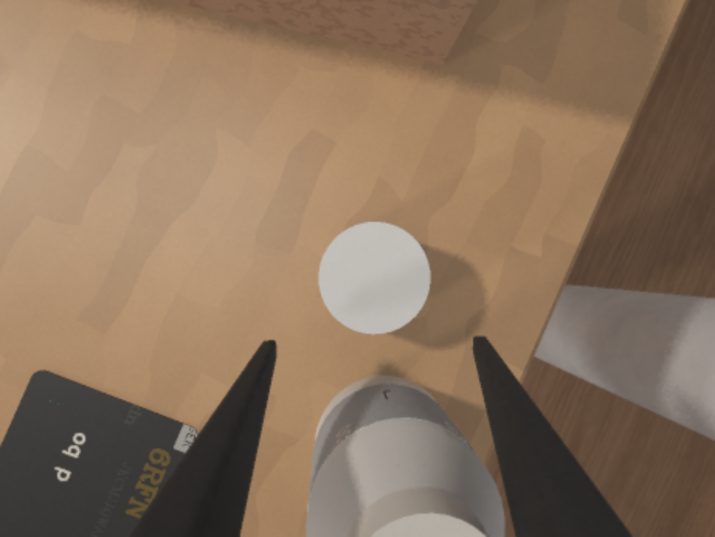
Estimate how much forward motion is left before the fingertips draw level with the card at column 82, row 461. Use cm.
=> approx. 2.2 centimetres
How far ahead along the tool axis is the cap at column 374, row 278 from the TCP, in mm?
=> approx. 19 millimetres
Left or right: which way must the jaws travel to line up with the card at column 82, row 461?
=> left
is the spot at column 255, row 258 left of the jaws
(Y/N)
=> Y
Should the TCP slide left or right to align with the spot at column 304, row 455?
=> left
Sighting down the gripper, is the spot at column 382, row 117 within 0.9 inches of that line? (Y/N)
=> N
